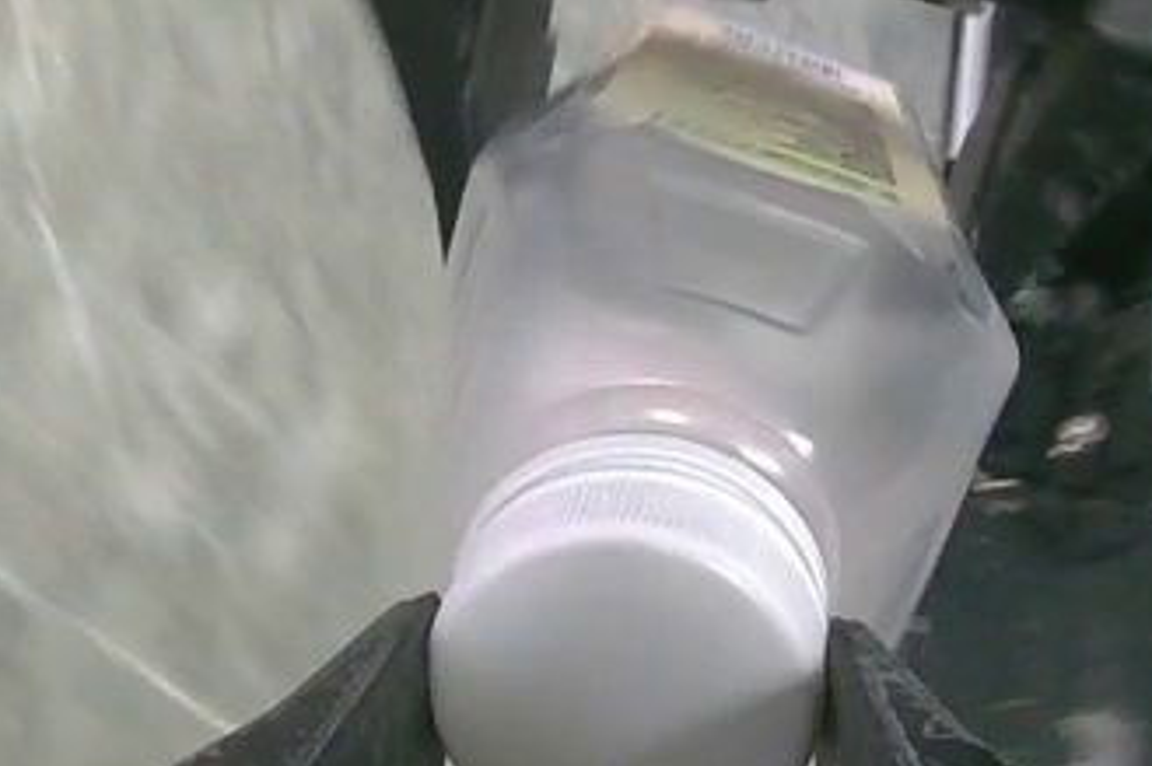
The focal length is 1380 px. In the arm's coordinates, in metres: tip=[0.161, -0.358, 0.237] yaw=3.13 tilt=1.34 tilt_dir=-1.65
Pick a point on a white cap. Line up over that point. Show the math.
White cap: pixel (625, 662)
Spot straight below the gripper: (641, 643)
Error right in the image ≈ -0.005 m
Error up in the image ≈ -0.008 m
Image right, in the arm's axes = (cos(yaw), sin(yaw)) = (cos(3.13), sin(3.13)) = (-1.000, 0.012)
Image up, in the arm's axes = (-sin(yaw), cos(yaw)) = (-0.012, -1.000)
Move = error right * image right + error up * image up = -0.005 * (-1.000, 0.012) + (-0.008) * (-0.012, -1.000) = (0.005, 0.008) m
New position = tip + move = (0.161, -0.358) + (0.005, 0.008) = (0.166, -0.350) m
Distance to move = sqrt(0.005^2 + 0.008^2) = 0.009 m
Lined up to begin with (within 0.02 m)? 0.009 < 0.02, so yes
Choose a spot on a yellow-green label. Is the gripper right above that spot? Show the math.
Yellow-green label: pixel (775, 106)
Spot straight below the gripper: (641, 643)
Error right in the image ≈ 0.021 m
Error up in the image ≈ 0.089 m
Image right, in the arm's axes = (cos(yaw), sin(yaw)) = (cos(3.13), sin(3.13)) = (-1.000, 0.012)
Image up, in the arm's axes = (-sin(yaw), cos(yaw)) = (-0.012, -1.000)
Move = error right * image right + error up * image up = 0.021 * (-1.000, 0.012) + 0.089 * (-0.012, -1.000) = (-0.022, -0.089) m
New position = tip + move = (0.161, -0.358) + (-0.022, -0.089) = (0.139, -0.447) m
Distance to move = sqrt((-0.022)^2 + (-0.089)^2) = 0.092 m
Lined up (within 0.02 m)? 0.092 >= 0.02, so no
